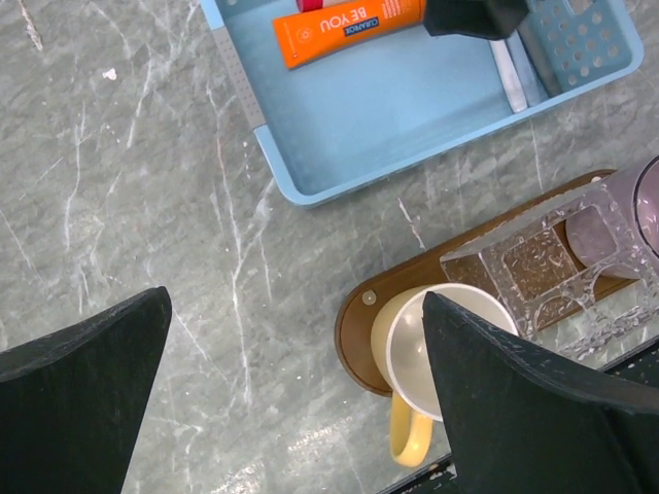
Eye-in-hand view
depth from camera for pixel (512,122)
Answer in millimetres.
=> 329 millimetres.
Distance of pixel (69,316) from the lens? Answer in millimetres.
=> 366 millimetres.
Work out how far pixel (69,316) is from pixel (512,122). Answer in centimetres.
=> 38.6 centimetres.
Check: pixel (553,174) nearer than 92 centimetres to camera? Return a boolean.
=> True
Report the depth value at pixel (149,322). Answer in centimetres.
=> 13.1 centimetres.
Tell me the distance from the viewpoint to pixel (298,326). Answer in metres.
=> 0.382 metres.
